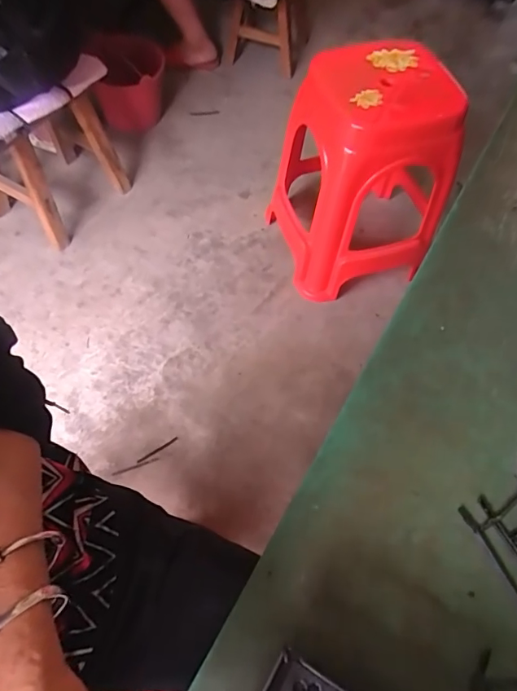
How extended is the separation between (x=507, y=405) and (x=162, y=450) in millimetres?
769

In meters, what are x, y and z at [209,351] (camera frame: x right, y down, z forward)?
(-0.126, 0.018, 1.194)

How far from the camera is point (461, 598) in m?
0.401

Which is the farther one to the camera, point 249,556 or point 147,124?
point 147,124

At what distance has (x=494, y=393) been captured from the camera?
49.6 cm

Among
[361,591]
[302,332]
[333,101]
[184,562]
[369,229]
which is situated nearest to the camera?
[361,591]

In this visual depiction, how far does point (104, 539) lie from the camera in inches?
16.45

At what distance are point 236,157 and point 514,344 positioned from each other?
1308mm

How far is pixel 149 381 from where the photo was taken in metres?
1.146

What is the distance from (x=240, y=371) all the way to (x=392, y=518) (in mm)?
758

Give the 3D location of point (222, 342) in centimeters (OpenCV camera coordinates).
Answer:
(-9.3, -0.5, 120.4)

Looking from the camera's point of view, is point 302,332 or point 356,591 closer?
point 356,591

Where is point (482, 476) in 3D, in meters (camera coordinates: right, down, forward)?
(0.219, 0.129, 0.452)

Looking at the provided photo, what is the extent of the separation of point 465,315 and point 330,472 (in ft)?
0.823

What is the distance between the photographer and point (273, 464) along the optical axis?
1.056 meters

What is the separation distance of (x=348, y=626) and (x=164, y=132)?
1670 mm

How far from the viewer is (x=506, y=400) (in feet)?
1.618

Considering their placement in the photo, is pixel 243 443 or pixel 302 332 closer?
pixel 243 443

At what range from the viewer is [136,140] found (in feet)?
5.430

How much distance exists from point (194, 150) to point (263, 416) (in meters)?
1.009

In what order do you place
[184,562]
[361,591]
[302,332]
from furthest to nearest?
[302,332] → [184,562] → [361,591]

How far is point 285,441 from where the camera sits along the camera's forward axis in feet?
3.544

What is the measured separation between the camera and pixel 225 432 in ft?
3.569
